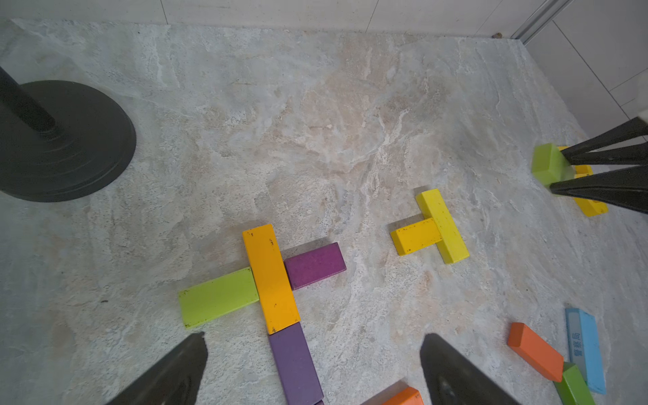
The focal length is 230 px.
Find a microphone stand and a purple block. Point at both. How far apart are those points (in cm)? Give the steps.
Microphone stand: at (67, 140), depth ≈ 19.8 cm
Purple block: at (315, 265), depth ≈ 22.0 cm
Offset in the image plane ≈ 24.3 cm
Depth offset = 22.0 − 19.8 = 2.2 cm
Total distance = √(offset in the image plane² + depth offset²) = √(24.3² + 2.2²) = 24.4 cm
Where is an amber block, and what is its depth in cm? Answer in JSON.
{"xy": [269, 277], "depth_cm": 20.5}
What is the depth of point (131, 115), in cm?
23.3
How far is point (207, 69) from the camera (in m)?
0.277
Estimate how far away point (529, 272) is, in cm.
31.0
